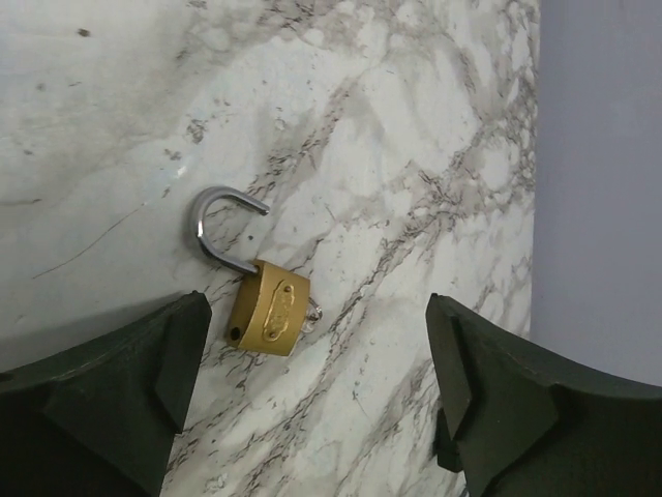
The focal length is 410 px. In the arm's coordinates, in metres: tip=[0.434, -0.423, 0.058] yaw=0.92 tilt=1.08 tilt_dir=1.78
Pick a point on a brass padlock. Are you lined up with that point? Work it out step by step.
Brass padlock: pixel (267, 316)
Where the gripper would land if it went straight down: (265, 293)
Offset right in the image ≈ 0.001 m
Offset up in the image ≈ -0.009 m
Image right, in the arm's axes = (cos(yaw), sin(yaw)) = (cos(0.92), sin(0.92)) = (0.606, 0.796)
Image up, in the arm's axes = (-sin(yaw), cos(yaw)) = (-0.796, 0.606)
Move = offset right · image right + offset up · image up = 0.001 · (0.606, 0.796) + (-0.009) · (-0.796, 0.606) = (0.008, -0.005) m
Goal = tip + move = (0.434, -0.423) + (0.008, -0.005) = (0.442, -0.428) m
Length of the move = √(0.008² + (-0.005)²) = 0.009 m
Lined up (within 0.02 m)? 0.009 < 0.02, so yes
